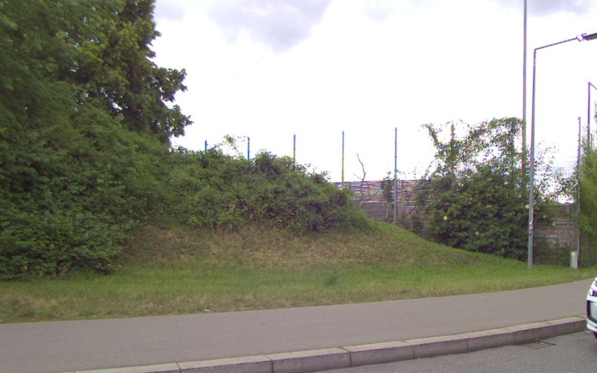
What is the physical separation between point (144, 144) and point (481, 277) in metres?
14.3

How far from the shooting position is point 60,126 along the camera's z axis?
15.8 metres

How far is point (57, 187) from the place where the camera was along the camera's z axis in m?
14.9

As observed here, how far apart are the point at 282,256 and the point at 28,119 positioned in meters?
8.72

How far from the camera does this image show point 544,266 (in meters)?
16.3

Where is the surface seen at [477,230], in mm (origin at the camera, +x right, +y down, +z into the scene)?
(7346, 1732, 20049)

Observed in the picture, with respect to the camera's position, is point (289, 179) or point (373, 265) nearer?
point (373, 265)

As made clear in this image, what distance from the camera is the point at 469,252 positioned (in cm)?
1885

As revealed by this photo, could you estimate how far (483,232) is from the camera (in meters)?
20.4

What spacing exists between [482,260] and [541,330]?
11291mm

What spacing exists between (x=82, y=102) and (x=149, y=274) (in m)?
9.57

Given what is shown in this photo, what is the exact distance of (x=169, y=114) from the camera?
23.9 meters

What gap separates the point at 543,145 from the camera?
20578 mm

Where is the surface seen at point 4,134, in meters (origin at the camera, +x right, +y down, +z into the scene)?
(-8.01, -1.34, 14.19)

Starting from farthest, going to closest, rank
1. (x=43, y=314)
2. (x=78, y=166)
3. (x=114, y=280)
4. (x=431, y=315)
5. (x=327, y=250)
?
(x=327, y=250) > (x=78, y=166) > (x=114, y=280) > (x=431, y=315) > (x=43, y=314)

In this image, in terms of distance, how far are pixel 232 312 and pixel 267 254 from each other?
8.92 meters

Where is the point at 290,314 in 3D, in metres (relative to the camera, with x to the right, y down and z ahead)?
(-0.11, 1.91, 7.62)

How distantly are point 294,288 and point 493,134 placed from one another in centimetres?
1454

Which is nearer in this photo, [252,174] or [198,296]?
[198,296]

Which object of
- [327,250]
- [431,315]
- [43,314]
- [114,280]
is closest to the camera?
[43,314]

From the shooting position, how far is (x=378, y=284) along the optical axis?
11.6m

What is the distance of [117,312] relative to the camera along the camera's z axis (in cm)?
742

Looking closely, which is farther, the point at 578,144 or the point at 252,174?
the point at 578,144
